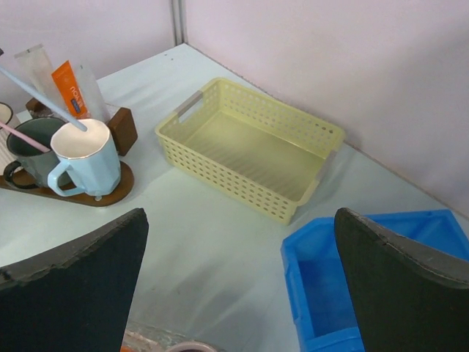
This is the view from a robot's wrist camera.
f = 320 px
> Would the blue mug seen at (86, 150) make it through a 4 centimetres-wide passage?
No.
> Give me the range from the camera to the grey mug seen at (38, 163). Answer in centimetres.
About 47.6 centimetres.
